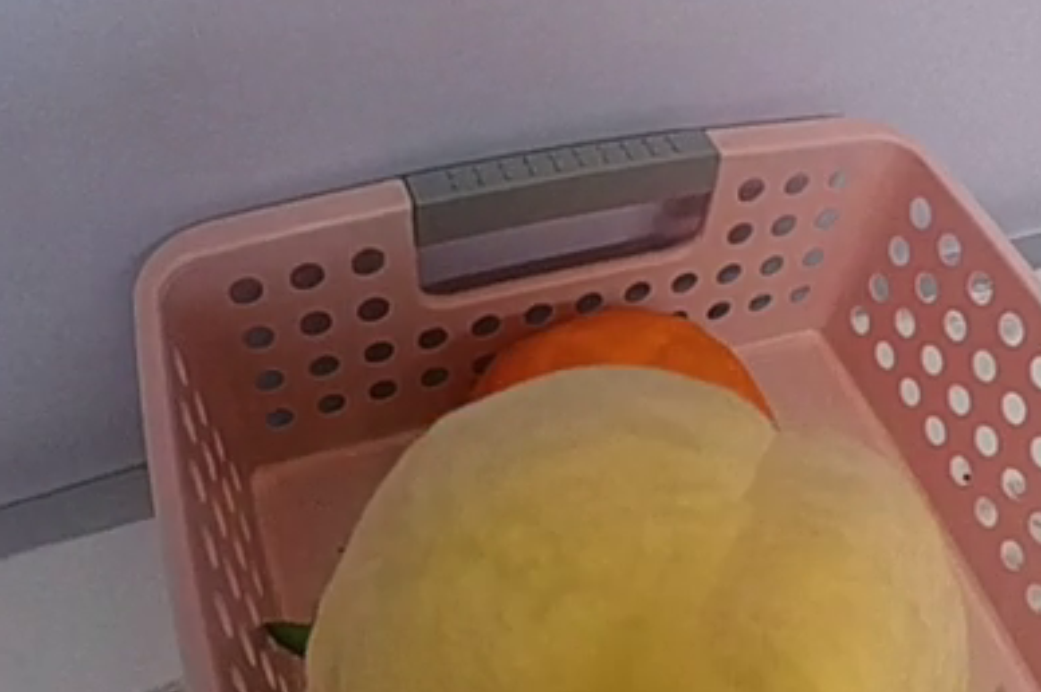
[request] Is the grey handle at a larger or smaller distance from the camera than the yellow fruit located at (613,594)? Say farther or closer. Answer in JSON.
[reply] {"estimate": "farther"}
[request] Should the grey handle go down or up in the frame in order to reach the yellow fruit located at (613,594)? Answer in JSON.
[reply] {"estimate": "down"}
